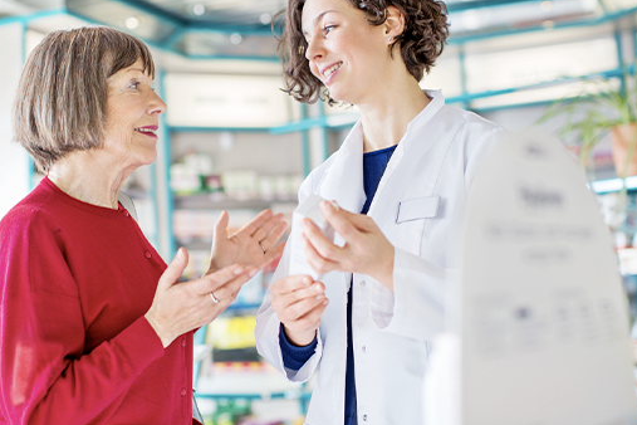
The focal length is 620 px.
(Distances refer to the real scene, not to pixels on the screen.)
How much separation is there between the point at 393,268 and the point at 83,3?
4.65 meters

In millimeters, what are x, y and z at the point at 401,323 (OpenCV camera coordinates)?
(156, 210, 1178)

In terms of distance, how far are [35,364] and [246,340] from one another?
12.7 feet

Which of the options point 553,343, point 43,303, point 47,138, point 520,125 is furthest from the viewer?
point 520,125

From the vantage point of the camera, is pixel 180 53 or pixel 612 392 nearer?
pixel 612 392

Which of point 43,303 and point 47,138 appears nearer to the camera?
point 43,303

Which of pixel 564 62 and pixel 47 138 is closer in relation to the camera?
pixel 47 138

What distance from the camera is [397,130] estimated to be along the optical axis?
63.0 inches

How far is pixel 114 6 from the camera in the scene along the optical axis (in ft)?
17.1

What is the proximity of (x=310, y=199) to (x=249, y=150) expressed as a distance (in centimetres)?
481

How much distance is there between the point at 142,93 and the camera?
148cm

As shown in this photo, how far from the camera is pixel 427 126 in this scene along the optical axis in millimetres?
1481

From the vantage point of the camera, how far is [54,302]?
117 cm

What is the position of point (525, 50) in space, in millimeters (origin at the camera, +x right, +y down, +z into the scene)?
(1890, -1475, 5694)

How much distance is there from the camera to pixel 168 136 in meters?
5.60

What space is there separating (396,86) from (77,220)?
0.85m

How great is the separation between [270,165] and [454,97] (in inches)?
71.2

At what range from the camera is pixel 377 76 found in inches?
62.3

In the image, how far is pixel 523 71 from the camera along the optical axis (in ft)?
18.7

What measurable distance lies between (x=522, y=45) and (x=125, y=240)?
5.12m

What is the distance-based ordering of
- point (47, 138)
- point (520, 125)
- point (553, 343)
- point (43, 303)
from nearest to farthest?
1. point (553, 343)
2. point (43, 303)
3. point (47, 138)
4. point (520, 125)

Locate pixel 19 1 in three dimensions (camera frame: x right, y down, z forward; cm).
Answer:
(-237, -167, 479)

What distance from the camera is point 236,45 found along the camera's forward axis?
6088mm
